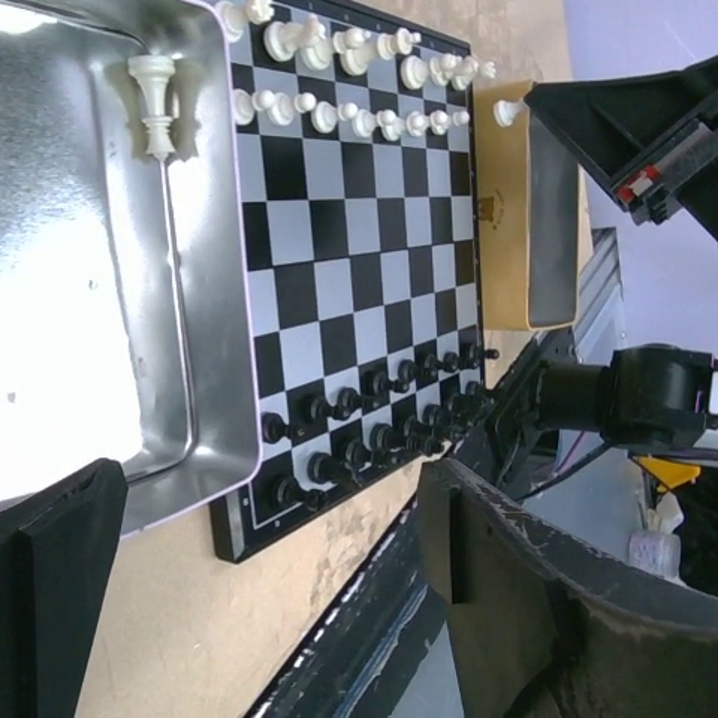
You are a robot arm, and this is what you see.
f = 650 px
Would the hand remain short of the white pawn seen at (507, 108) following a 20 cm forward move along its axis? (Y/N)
Y

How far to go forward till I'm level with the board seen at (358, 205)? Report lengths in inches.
9.4

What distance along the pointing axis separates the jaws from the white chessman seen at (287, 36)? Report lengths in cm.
24.2

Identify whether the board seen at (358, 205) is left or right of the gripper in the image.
right

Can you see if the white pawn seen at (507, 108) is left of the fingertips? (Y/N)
N

